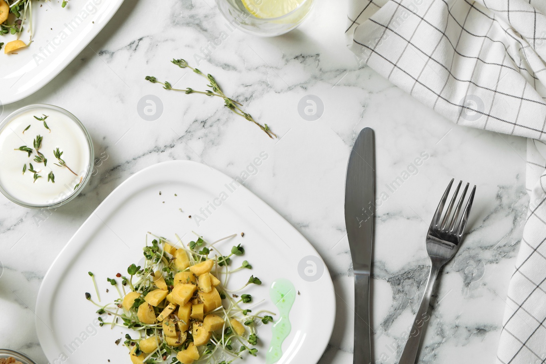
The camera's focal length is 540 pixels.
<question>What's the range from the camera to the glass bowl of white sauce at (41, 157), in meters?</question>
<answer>0.431 meters</answer>
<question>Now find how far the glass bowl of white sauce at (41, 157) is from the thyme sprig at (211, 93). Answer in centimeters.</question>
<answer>15.0 centimeters</answer>
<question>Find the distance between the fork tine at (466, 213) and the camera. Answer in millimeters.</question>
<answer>441 millimeters</answer>
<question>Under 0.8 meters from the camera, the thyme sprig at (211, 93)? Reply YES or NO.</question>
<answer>YES</answer>
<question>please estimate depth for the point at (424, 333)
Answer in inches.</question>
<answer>17.8 inches</answer>
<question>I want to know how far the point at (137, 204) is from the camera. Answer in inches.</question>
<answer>18.2 inches</answer>
